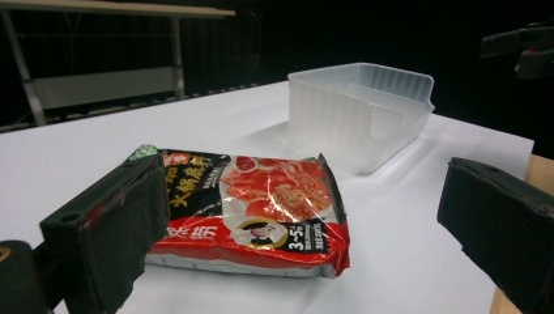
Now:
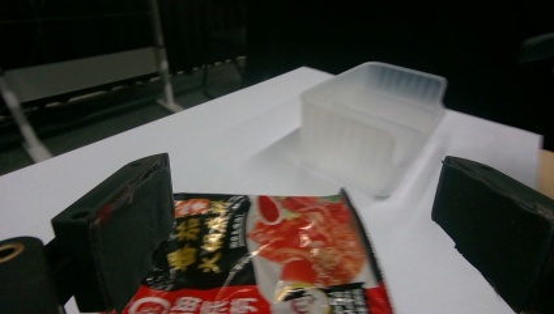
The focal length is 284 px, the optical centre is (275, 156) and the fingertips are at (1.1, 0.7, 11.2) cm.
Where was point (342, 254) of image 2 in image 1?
[308, 196]
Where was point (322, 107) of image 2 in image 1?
[307, 85]
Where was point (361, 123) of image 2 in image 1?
[341, 94]
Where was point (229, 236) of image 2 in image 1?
[204, 181]
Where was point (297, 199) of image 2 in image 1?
[274, 159]
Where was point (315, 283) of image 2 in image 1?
[278, 218]
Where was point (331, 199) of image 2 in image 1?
[307, 159]
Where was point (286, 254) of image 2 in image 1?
[254, 194]
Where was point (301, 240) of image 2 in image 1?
[270, 183]
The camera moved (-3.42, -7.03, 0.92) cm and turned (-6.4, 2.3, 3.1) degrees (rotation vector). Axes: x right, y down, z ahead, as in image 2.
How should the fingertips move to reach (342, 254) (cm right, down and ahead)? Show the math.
Match in image 1: (308, 196)
Lens distortion: small
With the camera's turn undone = (308, 196) rotated by (6.4, -2.3, -3.1) degrees = (297, 162)
Disparity in y = 162 − 254 = -92 px
Pixels from centre = 162 − 156 = 6 px
Depth = (focal length × move down − pixels from centre × move ahead) / disparity = (284 × (-7.03) − 6 × 0.92) / (-92) = (-1996.52 − 5.52) / (-92) = -2002.04 / (-92) = 21.8 cm
Right of the camera = (x − centre x) × depth / focal length = (342 − 275) × 21.8 / 284 = 5.1 cm
Down from the camera = (y − centre y) × depth / focal length = (254 − 156) × 21.8 / 284 = 7.5 cm
Offset = (right, down, depth) − fingertips = (5.1, 7.5, 21.8) − (1.1, 0.7, 11.2) = (4.0, 6.8, 10.6) cm
Between the fingers? no
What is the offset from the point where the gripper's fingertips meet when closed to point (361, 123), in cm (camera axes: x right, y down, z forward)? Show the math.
Match in image 1: (341, 94)
Lens distortion: small
With the camera's turn undone = (341, 94) rotated by (6.4, -2.3, -3.1) degrees = (327, 57)
Disparity in y = 57 − 123 = -66 px
Pixels from centre = 57 − 156 = -99 px
Depth = (focal length × move down − pixels from centre × move ahead) / disparity = (284 × (-7.03) − (-99) × 0.92) / (-66) = (-1996.52 − (-91.08)) / (-66) = -1905.44 / (-66) = 28.9 cm
Right of the camera = (x − centre x) × depth / focal length = (361 − 275) × 28.9 / 284 = 8.8 cm
Down from the camera = (y − centre y) × depth / focal length = (123 − 156) × 28.9 / 284 = -3.4 cm
Offset = (right, down, depth) − fingertips = (8.8, -3.4, 28.9) − (1.1, 0.7, 11.2) = (7.7, -4.1, 17.7) cm
Between the fingers? no
